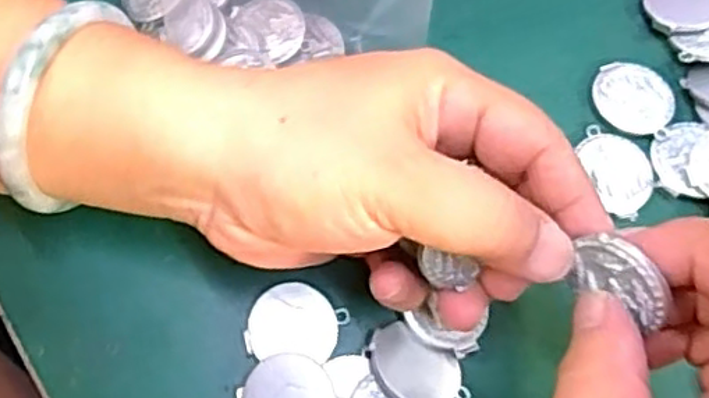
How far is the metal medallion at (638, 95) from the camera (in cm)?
30.5
